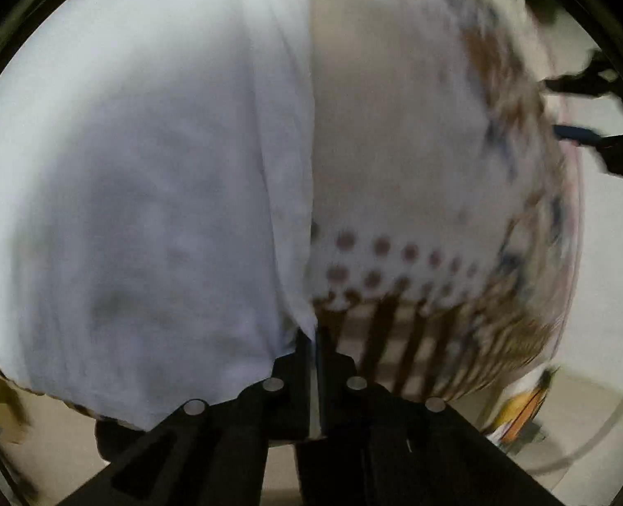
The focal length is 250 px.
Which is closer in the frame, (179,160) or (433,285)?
(179,160)

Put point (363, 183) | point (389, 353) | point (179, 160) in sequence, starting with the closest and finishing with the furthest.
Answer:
point (179, 160) → point (363, 183) → point (389, 353)

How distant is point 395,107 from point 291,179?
2.73 inches

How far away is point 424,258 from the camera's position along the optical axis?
0.129 meters

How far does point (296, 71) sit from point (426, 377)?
0.200 meters

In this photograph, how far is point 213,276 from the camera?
4.00 inches

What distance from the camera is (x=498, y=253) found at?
0.498 ft

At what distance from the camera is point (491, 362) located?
17.6 centimetres

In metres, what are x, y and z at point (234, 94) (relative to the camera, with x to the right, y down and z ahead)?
(-0.032, -0.068, 0.088)

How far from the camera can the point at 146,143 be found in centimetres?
8.0

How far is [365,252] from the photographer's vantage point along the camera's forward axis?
0.117 meters

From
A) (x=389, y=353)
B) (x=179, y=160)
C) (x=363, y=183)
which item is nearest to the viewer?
(x=179, y=160)

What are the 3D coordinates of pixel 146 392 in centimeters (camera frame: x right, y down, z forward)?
(-9.0, 7.4, 9.8)

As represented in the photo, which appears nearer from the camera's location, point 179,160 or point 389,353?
point 179,160

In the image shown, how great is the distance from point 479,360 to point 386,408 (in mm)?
167

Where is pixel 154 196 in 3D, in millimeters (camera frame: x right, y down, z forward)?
(-65, -24, 87)

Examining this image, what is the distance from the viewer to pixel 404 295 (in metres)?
0.129

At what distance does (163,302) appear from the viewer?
0.097 meters

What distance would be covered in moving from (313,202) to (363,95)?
0.200ft

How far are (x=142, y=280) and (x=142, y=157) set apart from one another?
0.173 feet

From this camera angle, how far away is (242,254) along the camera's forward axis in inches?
4.07

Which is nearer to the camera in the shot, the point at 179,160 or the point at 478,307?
the point at 179,160

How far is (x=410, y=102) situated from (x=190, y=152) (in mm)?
114
